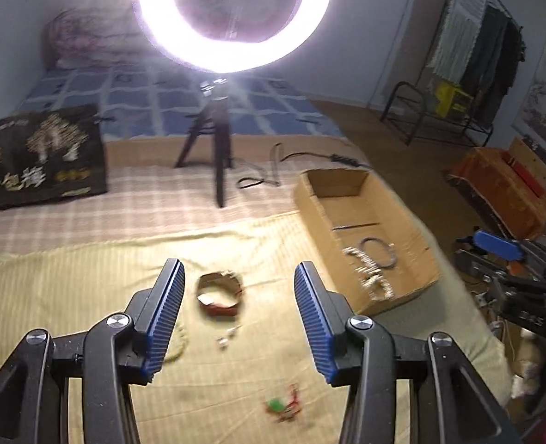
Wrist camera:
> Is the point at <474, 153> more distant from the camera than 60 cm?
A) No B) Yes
B
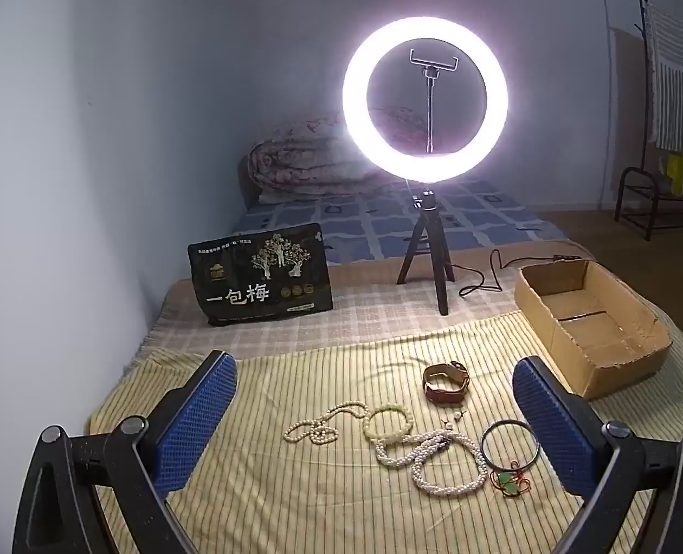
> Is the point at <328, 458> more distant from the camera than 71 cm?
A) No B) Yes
A
